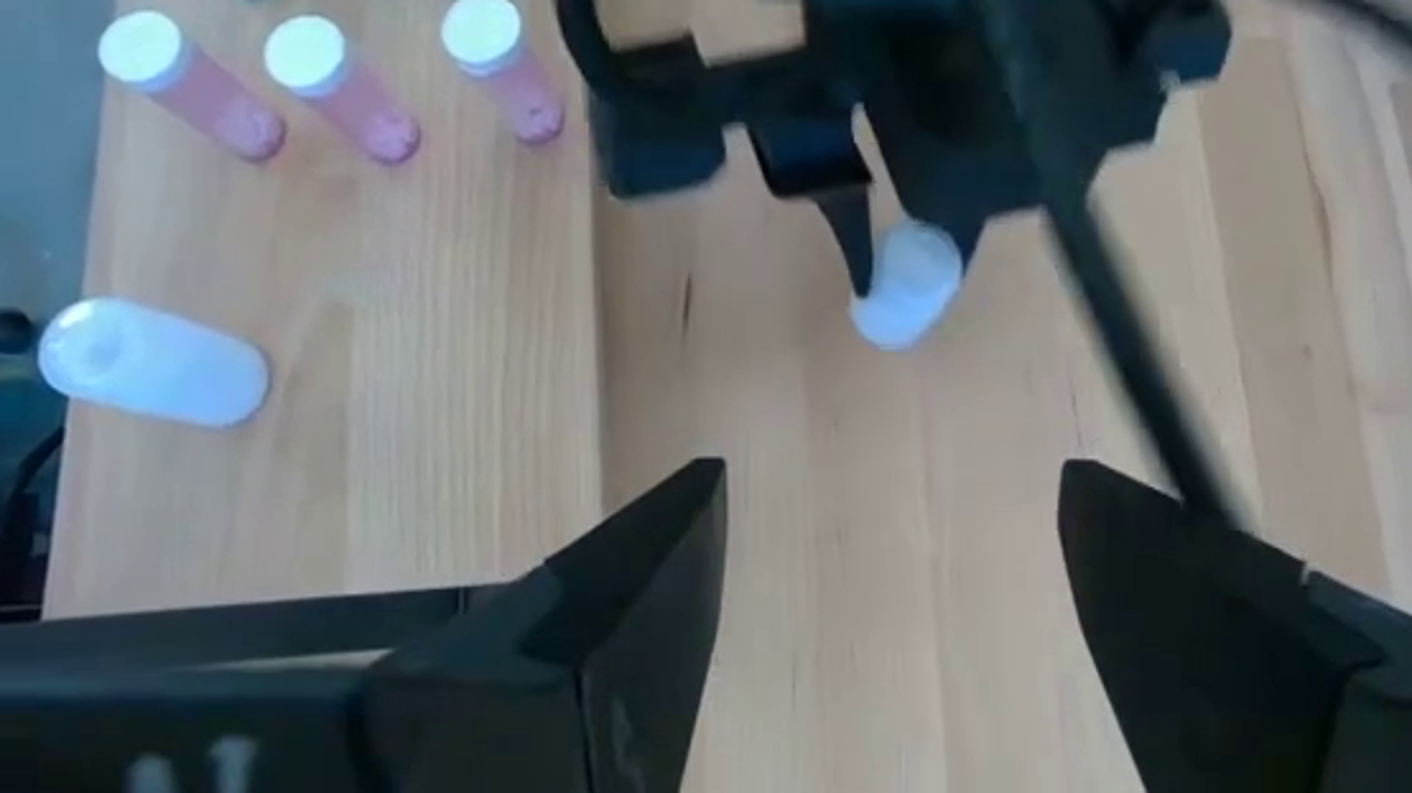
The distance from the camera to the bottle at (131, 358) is 25.0 cm.
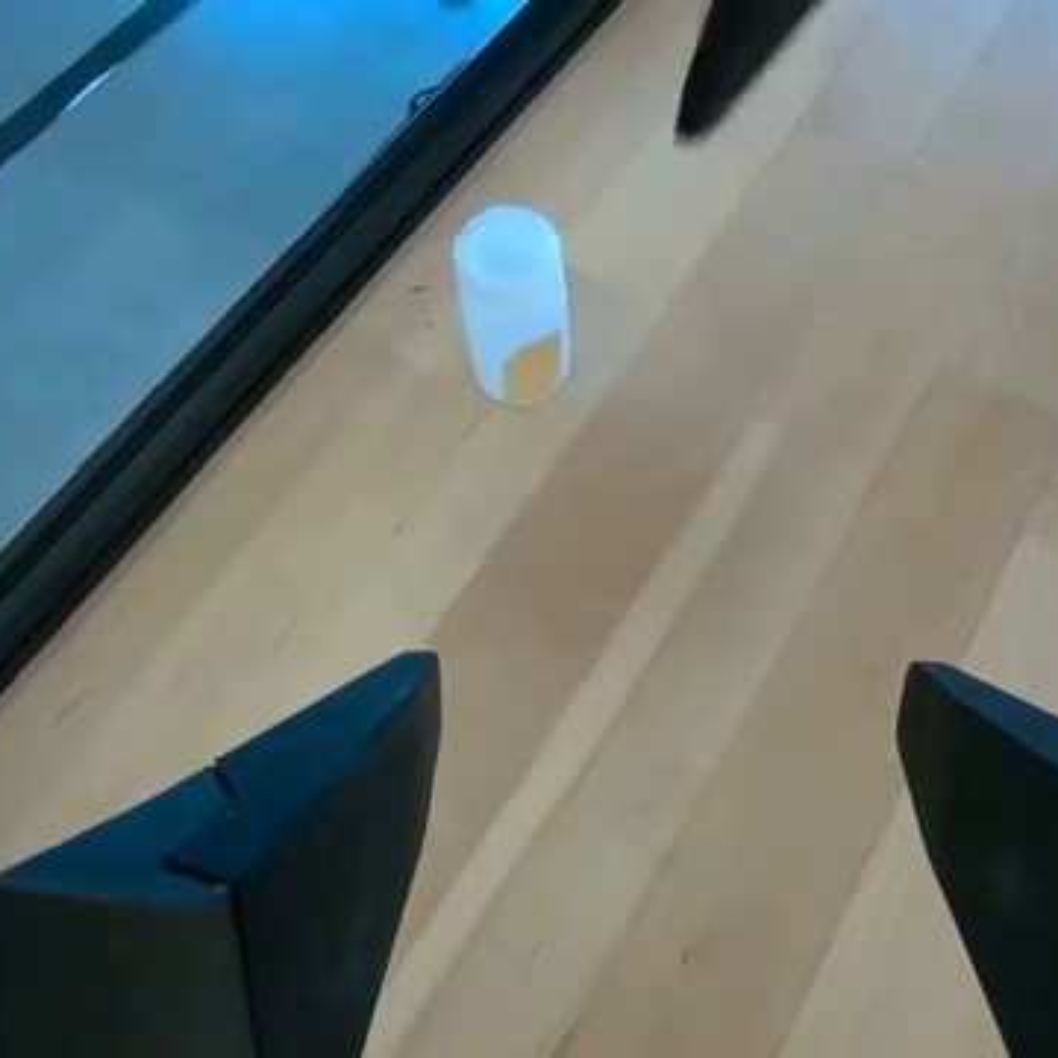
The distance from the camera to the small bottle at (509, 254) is 27.7 cm.
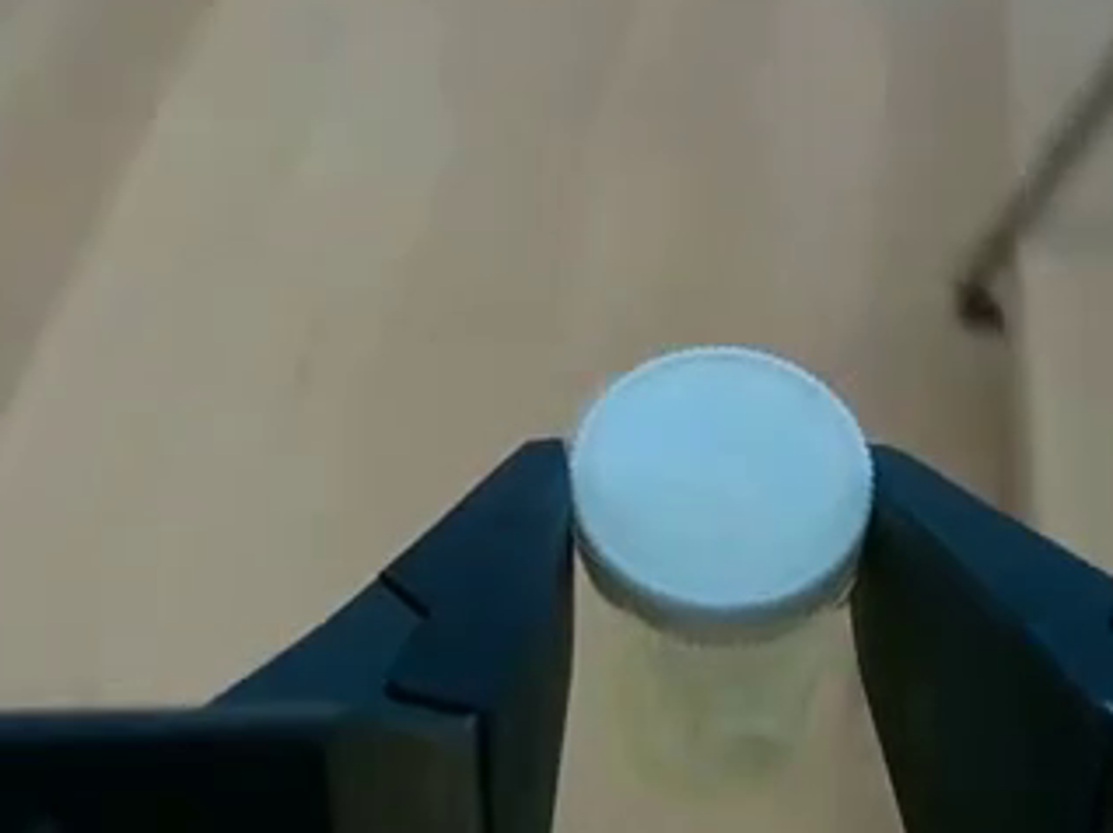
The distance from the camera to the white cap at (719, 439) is 10.0 cm.
